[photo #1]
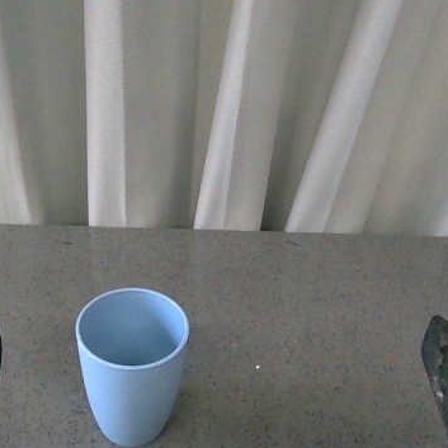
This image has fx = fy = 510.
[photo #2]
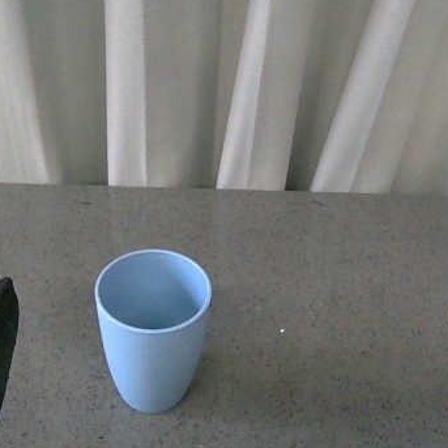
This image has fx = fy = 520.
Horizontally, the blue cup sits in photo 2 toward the left.
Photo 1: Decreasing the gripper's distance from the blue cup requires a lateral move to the left.
